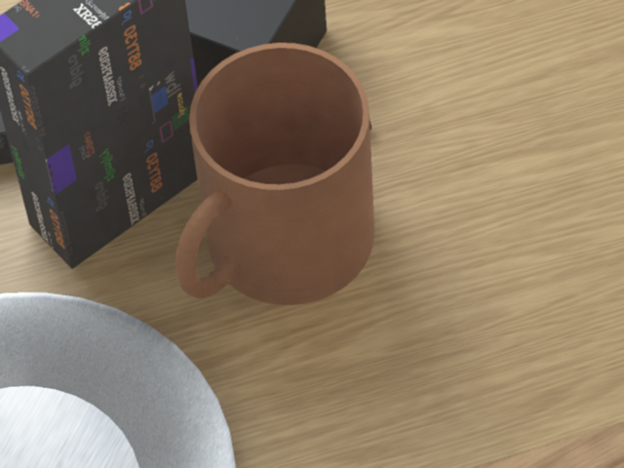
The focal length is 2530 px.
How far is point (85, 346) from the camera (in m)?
1.264
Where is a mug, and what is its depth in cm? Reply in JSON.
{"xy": [280, 140], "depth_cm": 131.0}
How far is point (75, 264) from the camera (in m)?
1.302
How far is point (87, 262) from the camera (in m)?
1.306
